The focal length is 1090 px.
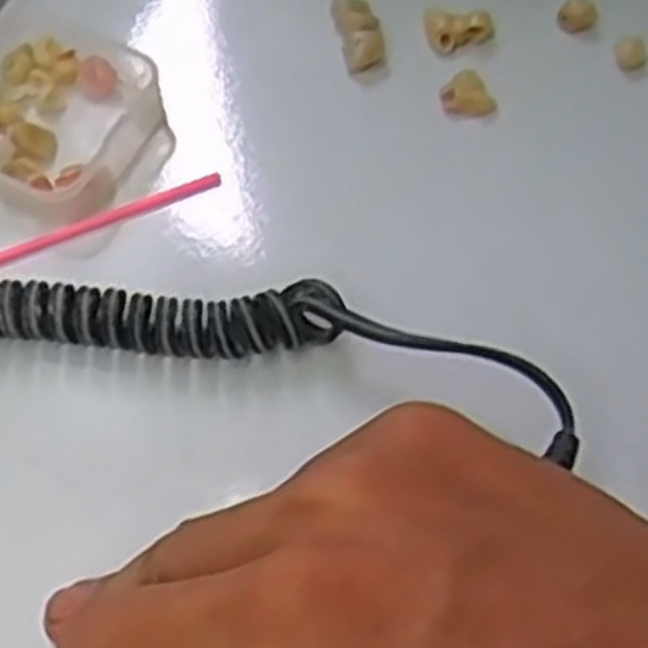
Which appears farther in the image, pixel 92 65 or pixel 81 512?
pixel 92 65

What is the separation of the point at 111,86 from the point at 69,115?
0.015 m

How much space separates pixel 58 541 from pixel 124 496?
0.061 ft

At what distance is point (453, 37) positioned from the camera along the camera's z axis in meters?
0.327

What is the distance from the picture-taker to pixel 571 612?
177 mm

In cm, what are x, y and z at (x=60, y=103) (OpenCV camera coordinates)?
(-7.8, -6.6, 32.4)

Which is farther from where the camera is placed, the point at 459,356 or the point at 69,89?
the point at 69,89

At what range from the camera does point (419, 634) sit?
0.168 m

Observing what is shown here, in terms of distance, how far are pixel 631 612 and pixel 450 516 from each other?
1.31 inches

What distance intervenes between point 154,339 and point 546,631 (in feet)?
0.468

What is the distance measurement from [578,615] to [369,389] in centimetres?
11.6

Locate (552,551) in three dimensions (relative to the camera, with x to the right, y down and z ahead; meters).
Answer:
(0.039, 0.038, 0.185)

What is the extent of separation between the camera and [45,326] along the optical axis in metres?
0.284

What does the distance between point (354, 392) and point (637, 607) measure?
4.60 inches

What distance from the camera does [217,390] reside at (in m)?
0.286

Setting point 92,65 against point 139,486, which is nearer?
point 139,486

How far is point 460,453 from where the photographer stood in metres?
0.200

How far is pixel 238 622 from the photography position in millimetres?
173

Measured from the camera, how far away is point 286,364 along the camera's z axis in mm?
288

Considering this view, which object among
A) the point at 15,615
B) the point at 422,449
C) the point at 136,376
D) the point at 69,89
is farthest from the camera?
the point at 69,89

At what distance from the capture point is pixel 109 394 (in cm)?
28.6

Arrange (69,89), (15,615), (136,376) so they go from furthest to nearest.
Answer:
(69,89) → (136,376) → (15,615)

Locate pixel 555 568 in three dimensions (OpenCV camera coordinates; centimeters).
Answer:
(3.9, 4.1, 18.2)
